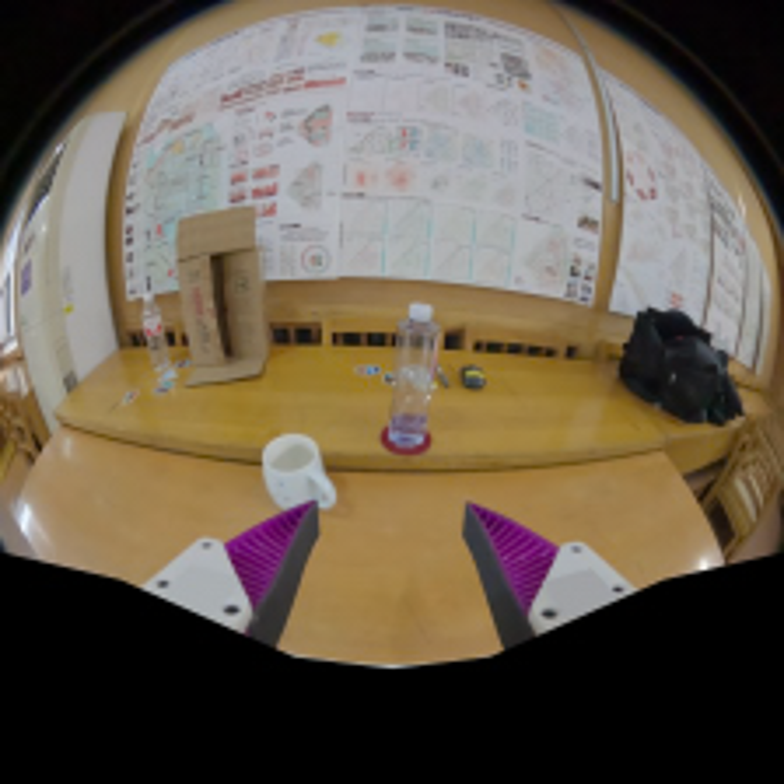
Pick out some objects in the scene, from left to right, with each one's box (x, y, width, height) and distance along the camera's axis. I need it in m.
clear plastic bottle: [144, 294, 28, 77]; 0.639 m
cardboard box: [178, 206, 92, 179]; 0.657 m
white mug: [262, 434, 74, 74]; 0.454 m
wooden chair: [270, 322, 52, 24]; 0.915 m
wooden chair: [322, 315, 77, 31]; 0.887 m
clear plastic bottle: [388, 304, 53, 144]; 0.416 m
tape measure: [462, 364, 24, 24]; 0.691 m
wooden chair: [466, 326, 112, 31]; 0.903 m
wooden chair: [595, 340, 31, 20]; 0.930 m

